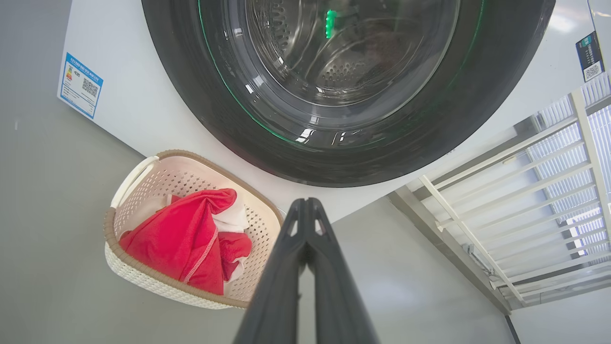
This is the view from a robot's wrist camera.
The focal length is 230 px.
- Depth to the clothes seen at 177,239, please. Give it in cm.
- It's 37.4 cm away.
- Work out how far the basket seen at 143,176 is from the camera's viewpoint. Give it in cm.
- About 37.7 cm.
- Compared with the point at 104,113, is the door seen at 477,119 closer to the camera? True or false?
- true
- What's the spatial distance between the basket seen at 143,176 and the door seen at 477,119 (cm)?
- Around 52.0 cm.
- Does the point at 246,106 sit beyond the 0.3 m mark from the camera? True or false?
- true
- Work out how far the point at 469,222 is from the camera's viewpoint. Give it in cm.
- The point at 469,222 sits about 178.0 cm away.
